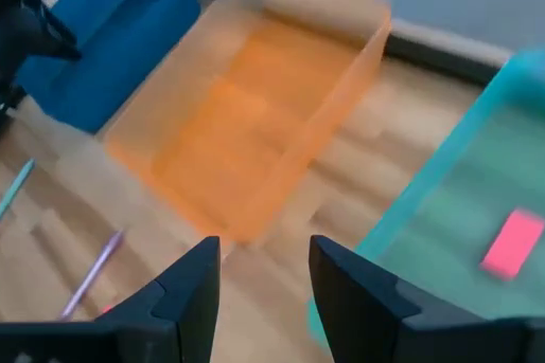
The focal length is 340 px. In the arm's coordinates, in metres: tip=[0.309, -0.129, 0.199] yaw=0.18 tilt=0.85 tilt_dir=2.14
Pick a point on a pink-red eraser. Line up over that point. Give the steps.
Pink-red eraser: at (513, 242)
Where the gripper would land: (350, 306)
Gap right in the image ≈ 0.123 m
Gap up in the image ≈ 0.041 m
Image right, in the arm's axes = (cos(yaw), sin(yaw)) = (cos(0.18), sin(0.18)) = (0.984, 0.179)
Image up, in the arm's axes = (-sin(yaw), cos(yaw)) = (-0.179, 0.984)
Move = gap right × image right + gap up × image up = 0.123 × (0.984, 0.179) + 0.041 × (-0.179, 0.984) = (0.114, 0.062) m
New position = tip + move = (0.309, -0.129) + (0.114, 0.062) = (0.423, -0.067) m
Length of the move = √(0.114² + 0.062²) = 0.130 m
Already lined up (within 0.02 m)? 0.130 ≥ 0.02, so no
